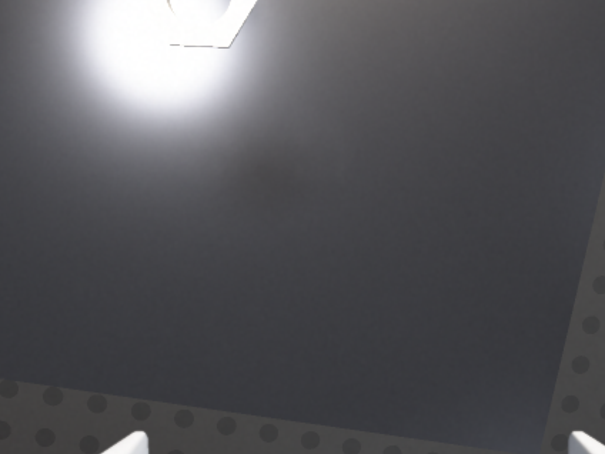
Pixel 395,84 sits 32.7cm from the camera.
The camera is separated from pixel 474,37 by 32.6cm.
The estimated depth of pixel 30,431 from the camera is 34.3cm.
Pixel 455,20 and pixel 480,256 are 9.7cm apart.
